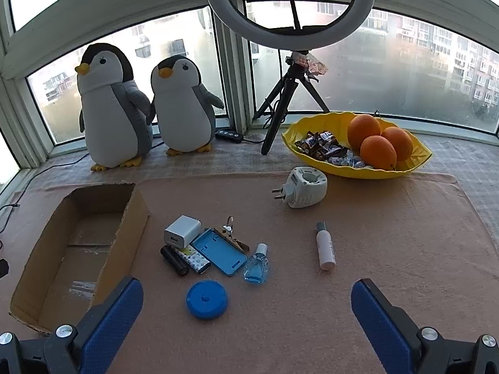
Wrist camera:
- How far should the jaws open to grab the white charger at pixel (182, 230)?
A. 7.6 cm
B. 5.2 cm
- B
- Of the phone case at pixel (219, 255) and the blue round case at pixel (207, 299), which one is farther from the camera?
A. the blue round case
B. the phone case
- B
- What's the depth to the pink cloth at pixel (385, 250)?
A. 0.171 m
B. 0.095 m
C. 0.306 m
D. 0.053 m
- C
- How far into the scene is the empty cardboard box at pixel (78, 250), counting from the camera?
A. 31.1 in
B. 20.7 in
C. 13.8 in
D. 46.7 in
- C
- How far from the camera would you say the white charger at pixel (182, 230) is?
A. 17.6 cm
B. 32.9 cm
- B
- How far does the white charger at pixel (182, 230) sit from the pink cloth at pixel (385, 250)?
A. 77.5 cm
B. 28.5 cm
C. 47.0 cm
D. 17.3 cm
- B
